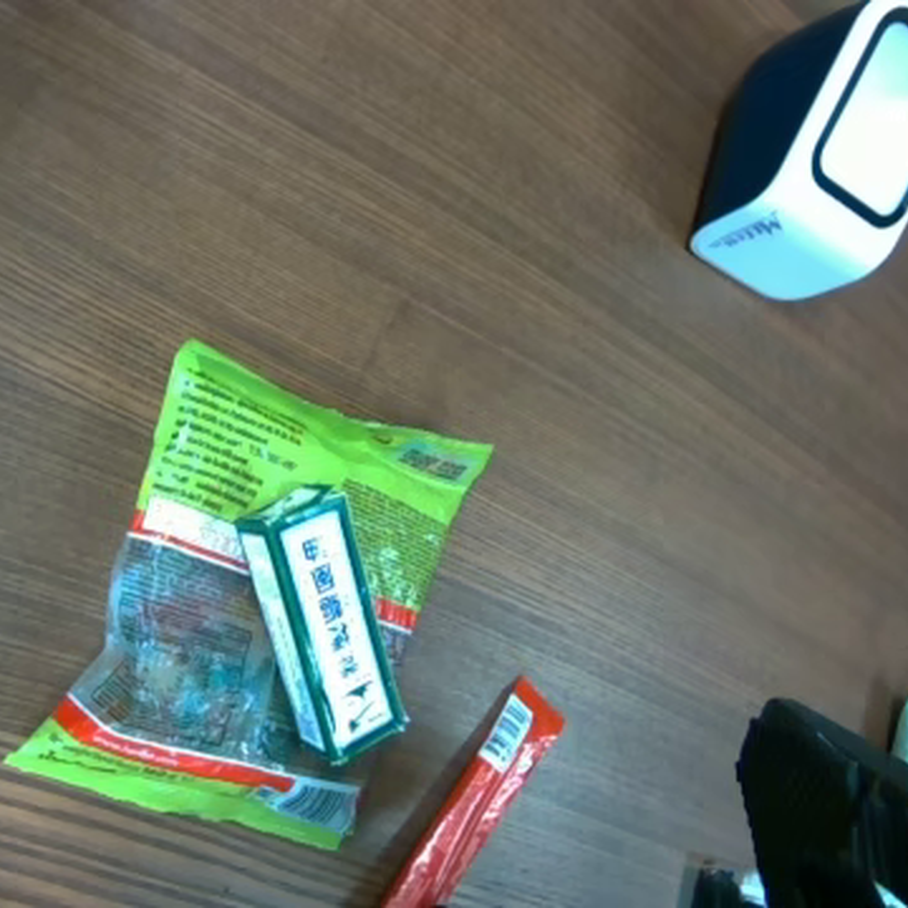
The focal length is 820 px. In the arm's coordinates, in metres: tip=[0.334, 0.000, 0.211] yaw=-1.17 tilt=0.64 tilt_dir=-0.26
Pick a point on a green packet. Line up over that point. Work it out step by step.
Green packet: pixel (170, 732)
Going straight down, the gripper lands at: (82, 563)
Error right in the picture ~ 0.026 m
Error up in the picture ~ -0.056 m
Picture right, in the arm's axes = (cos(yaw), sin(yaw)) = (cos(-1.17), sin(-1.17)) = (0.390, -0.921)
Picture up, in the arm's axes = (-sin(yaw), cos(yaw)) = (0.921, 0.390)
Move = error right * picture right + error up * picture up = 0.026 * (0.390, -0.921) + (-0.056) * (0.921, 0.390) = (-0.041, -0.046) m
New position = tip + move = (0.334, 0.000) + (-0.041, -0.046) = (0.293, -0.046) m
Length of the move = sqrt((-0.041)**2 + (-0.046)**2) = 0.062 m
Already lined up (within 0.02 m)? 0.062 >= 0.02, so no
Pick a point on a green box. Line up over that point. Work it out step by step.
Green box: pixel (298, 541)
Going straight down, the gripper lands at: (82, 563)
Error right in the picture ~ 0.066 m
Error up in the picture ~ 0.011 m
Picture right, in the arm's axes = (cos(yaw), sin(yaw)) = (cos(-1.17), sin(-1.17)) = (0.390, -0.921)
Picture up, in the arm's axes = (-sin(yaw), cos(yaw)) = (0.921, 0.390)
Move = error right * picture right + error up * picture up = 0.066 * (0.390, -0.921) + 0.011 * (0.921, 0.390) = (0.036, -0.056) m
New position = tip + move = (0.334, 0.000) + (0.036, -0.056) = (0.370, -0.056) m
Length of the move = sqrt(0.036**2 + (-0.056)**2) = 0.067 m
Already lined up (within 0.02 m)? 0.067 >= 0.02, so no
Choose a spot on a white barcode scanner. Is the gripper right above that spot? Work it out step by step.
White barcode scanner: pixel (853, 99)
Going straight down, the gripper lands at: (82, 563)
Error right in the picture ~ 0.325 m
Error up in the picture ~ 0.209 m
Picture right, in the arm's axes = (cos(yaw), sin(yaw)) = (cos(-1.17), sin(-1.17)) = (0.390, -0.921)
Picture up, in the arm's axes = (-sin(yaw), cos(yaw)) = (0.921, 0.390)
Move = error right * picture right + error up * picture up = 0.325 * (0.390, -0.921) + 0.209 * (0.921, 0.390) = (0.319, -0.218) m
New position = tip + move = (0.334, 0.000) + (0.319, -0.218) = (0.653, -0.218) m
Length of the move = sqrt(0.319**2 + (-0.218)**2) = 0.386 m
Lined up (within 0.02 m)? 0.386 >= 0.02, so no
